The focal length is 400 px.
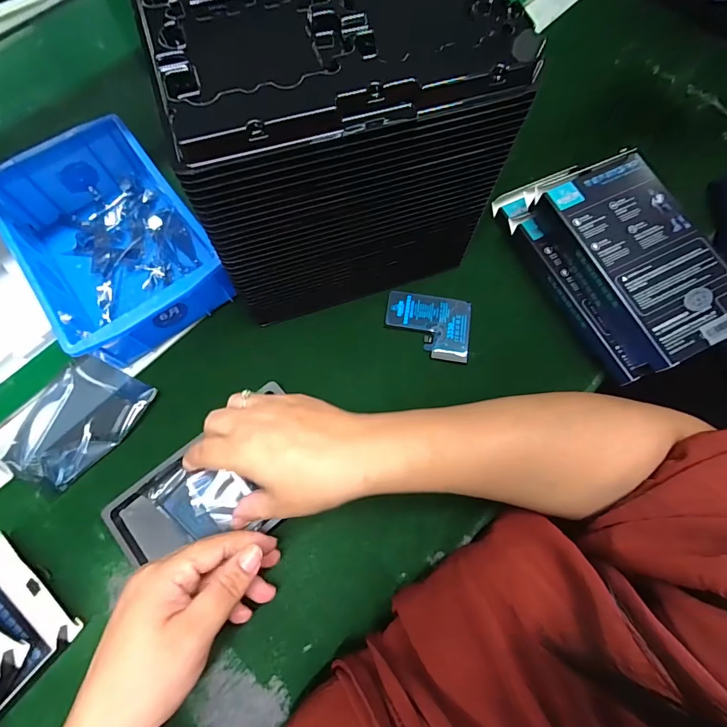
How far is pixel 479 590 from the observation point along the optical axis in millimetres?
225

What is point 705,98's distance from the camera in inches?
18.12

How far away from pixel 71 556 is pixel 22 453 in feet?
0.313

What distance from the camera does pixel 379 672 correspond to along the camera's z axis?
0.232 m

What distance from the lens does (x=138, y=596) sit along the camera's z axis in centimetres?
21.7

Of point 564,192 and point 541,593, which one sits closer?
point 541,593

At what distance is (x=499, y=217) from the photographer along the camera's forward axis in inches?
15.48

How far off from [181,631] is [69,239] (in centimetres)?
36.1

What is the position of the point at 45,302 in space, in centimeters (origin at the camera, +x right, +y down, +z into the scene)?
(-23.9, -4.6, 30.2)

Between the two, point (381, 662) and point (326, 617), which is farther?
point (326, 617)

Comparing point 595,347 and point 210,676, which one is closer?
point 210,676

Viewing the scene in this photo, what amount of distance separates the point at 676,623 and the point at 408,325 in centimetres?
25.6

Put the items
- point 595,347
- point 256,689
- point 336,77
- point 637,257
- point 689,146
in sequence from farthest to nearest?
1. point 689,146
2. point 595,347
3. point 637,257
4. point 256,689
5. point 336,77

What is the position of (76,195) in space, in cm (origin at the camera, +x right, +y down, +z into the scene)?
(-27.8, -16.2, 38.8)

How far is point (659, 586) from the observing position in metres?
0.204

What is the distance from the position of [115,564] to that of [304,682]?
164 mm

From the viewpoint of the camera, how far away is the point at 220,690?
0.279 m

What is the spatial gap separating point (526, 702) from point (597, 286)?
0.276m

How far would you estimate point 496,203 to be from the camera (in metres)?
0.394

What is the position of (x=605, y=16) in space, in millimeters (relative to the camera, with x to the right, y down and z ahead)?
(305, -437, 507)

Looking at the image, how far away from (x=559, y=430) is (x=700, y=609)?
0.345ft

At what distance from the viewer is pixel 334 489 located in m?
0.239

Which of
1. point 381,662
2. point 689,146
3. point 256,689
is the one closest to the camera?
point 381,662
